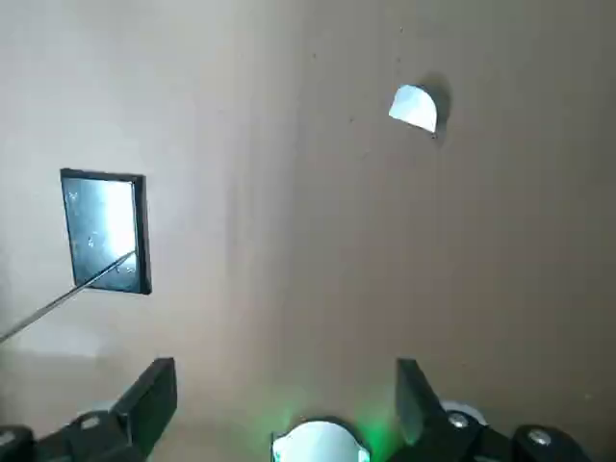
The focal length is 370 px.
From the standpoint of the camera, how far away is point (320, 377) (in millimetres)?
678

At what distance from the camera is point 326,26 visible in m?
0.511

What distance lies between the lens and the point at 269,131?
0.557m

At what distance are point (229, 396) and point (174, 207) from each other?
1.221 ft

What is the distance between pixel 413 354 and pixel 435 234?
222 mm

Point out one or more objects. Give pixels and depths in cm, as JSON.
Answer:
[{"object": "filter paper", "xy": [414, 107], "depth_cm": 51.7}]

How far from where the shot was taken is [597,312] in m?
0.605

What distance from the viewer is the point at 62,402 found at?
0.739 meters

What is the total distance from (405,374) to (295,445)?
26.51 inches

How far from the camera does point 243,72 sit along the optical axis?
0.536m

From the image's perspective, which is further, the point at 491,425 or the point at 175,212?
the point at 491,425

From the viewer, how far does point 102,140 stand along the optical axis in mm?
579

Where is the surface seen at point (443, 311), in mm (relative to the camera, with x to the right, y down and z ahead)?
(225, 132, 623)

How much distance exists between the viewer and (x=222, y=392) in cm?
70.4

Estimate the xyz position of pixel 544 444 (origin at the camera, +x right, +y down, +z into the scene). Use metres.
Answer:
(0.054, 0.049, 0.086)

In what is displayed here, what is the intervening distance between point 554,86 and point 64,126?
727 mm

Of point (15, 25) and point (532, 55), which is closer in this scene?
point (532, 55)

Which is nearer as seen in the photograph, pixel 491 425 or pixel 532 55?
pixel 532 55
